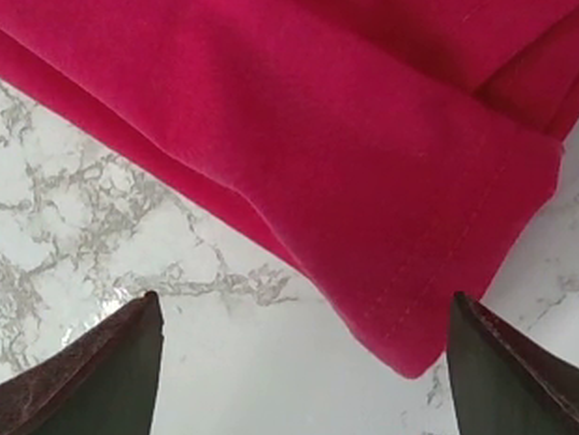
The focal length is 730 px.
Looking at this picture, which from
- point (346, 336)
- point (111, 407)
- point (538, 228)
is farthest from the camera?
point (346, 336)

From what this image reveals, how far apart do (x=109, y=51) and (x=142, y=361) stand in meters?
0.081

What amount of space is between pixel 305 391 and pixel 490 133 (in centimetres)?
10.3

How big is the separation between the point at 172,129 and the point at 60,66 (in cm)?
3.4

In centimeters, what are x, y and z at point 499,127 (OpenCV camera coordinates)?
(4.8, -2.1, 16.6)

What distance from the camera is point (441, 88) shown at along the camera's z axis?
0.538ft

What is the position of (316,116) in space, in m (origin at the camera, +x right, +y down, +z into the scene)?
(0.006, -0.023, 0.170)

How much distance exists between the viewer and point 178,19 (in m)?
0.172

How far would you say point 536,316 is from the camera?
0.193m

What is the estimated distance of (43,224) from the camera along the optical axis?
233mm

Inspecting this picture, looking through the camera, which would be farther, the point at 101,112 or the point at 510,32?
the point at 101,112

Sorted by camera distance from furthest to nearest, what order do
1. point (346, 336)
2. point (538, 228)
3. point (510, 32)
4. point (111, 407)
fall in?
point (346, 336), point (538, 228), point (510, 32), point (111, 407)

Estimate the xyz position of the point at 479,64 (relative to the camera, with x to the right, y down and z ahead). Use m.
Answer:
(0.043, -0.035, 0.165)

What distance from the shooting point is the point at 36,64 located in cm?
19.6

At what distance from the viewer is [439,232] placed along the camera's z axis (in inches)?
6.88

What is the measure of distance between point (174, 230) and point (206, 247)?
0.035 feet

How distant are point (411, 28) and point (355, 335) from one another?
77 mm

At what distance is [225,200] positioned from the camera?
20.3 cm

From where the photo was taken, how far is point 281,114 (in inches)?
6.72

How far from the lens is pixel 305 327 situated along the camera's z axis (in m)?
0.217

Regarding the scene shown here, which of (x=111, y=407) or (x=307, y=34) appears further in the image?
(x=307, y=34)

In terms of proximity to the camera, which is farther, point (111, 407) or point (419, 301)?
point (419, 301)

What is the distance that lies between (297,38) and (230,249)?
72 millimetres
